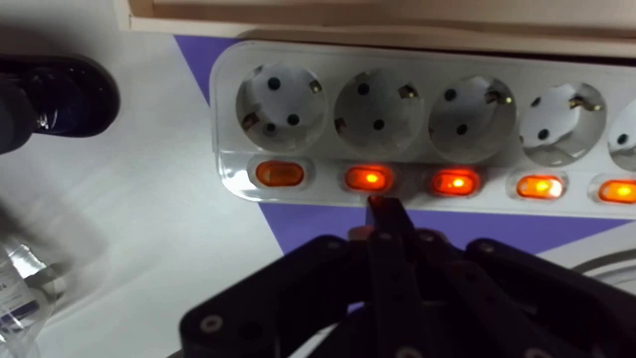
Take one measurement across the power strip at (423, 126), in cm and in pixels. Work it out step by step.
True size ~ 7.3 cm
Edge pixels: (420, 208), (427, 52)
Size in pixels = sqrt((427 - 420)**2 + (208 - 52)**2) = 156 px
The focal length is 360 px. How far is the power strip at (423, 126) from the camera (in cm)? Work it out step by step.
Distance from the camera = focal length * true size / size in pixels = 360 * 7.3 / 156 = 16.8 cm
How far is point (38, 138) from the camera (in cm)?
19.8
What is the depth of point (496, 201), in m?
0.18
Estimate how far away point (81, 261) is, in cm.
22.8
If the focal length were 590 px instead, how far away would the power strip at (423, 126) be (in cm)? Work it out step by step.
Distance from the camera = focal length * true size / size in pixels = 590 * 7.3 / 156 = 27.6 cm
